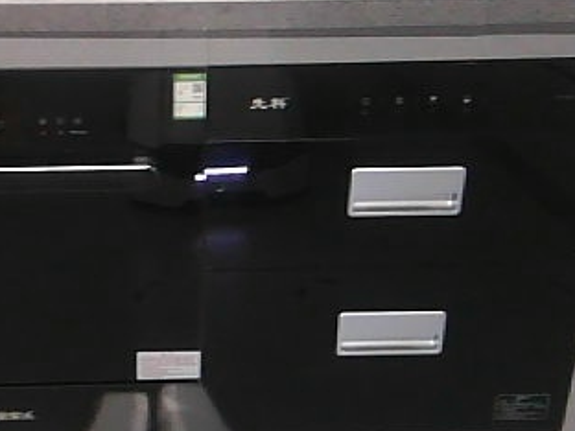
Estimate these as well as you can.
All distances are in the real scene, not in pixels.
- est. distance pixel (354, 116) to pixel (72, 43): 0.4 m
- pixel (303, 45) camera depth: 1.2 m
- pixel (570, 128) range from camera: 1.3 m
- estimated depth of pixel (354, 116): 1.3 m
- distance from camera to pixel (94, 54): 1.2 m
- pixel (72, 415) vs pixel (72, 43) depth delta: 0.2 m
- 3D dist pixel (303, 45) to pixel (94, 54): 0.3 m
